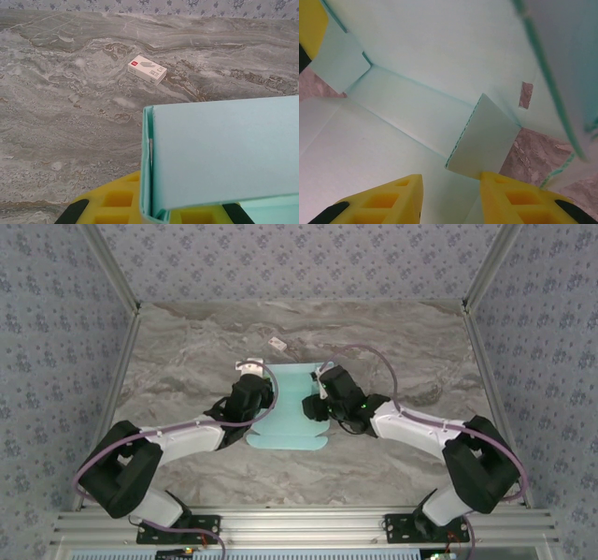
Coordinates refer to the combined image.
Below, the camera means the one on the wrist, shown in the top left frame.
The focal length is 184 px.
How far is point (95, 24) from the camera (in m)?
0.366
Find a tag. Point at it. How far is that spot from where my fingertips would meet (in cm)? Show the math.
Where the fingertips would meet: pixel (154, 180), depth ≈ 9.3 cm
Tag: pixel (147, 69), depth ≈ 28.0 cm
Forward = object depth − fingertip depth = 28.0 − 9.3 = 18.7 cm
Right of the fingertips ≈ -0.7 cm
Down from the fingertips ≈ -10.0 cm
Straight-line distance = √(forward² + right² + down²) = √(18.7² + (-0.7)² + (-10.0)²) = 21.2 cm
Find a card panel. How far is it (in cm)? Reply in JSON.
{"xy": [225, 150], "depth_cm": 5.4}
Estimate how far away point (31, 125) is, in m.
0.224
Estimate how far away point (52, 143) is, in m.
0.214
